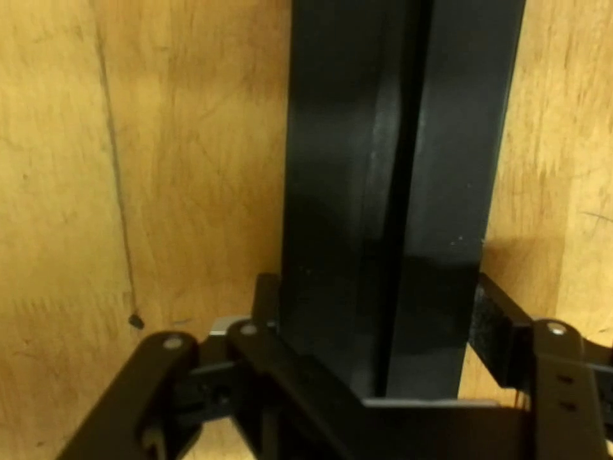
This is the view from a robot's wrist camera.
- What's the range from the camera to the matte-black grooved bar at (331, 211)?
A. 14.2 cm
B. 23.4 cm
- A. 14.2 cm
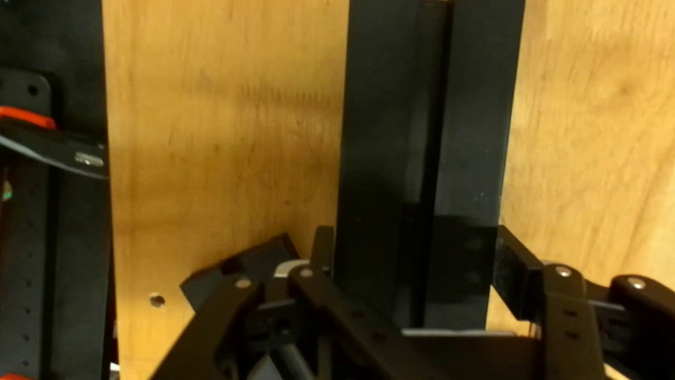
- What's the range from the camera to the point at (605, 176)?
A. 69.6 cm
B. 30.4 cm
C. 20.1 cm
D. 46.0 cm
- C. 20.1 cm
